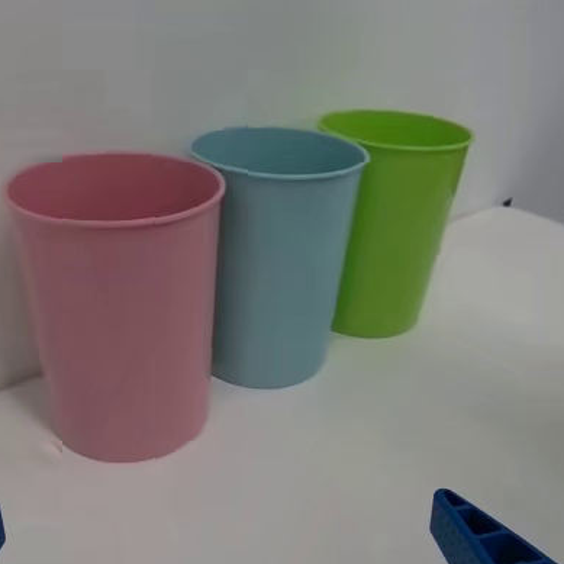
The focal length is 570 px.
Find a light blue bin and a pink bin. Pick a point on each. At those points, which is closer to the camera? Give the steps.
Light blue bin: at (286, 218), depth ≈ 47.6 cm
Pink bin: at (119, 279), depth ≈ 38.8 cm
Compare the depths: 38.8 < 47.6
Answer: pink bin
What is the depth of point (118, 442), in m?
0.482
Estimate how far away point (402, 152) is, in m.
0.540
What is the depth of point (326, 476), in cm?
48.9
